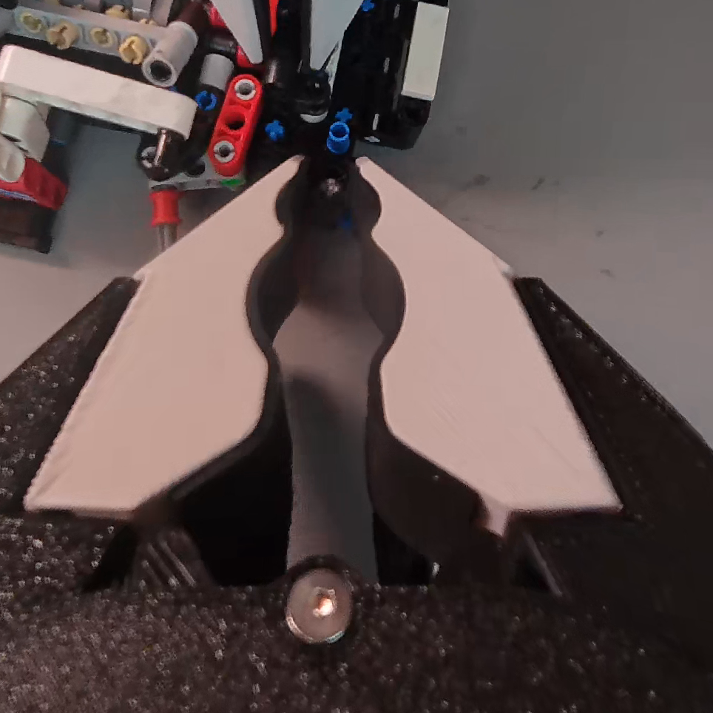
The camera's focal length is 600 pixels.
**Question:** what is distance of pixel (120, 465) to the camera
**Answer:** 2.8 inches

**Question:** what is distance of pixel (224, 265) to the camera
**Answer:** 3.8 inches

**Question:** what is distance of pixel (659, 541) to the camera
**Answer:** 2.7 inches

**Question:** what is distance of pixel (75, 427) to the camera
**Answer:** 2.9 inches

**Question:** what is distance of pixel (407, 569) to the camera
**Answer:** 6.2 inches

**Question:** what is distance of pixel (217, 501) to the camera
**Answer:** 2.8 inches

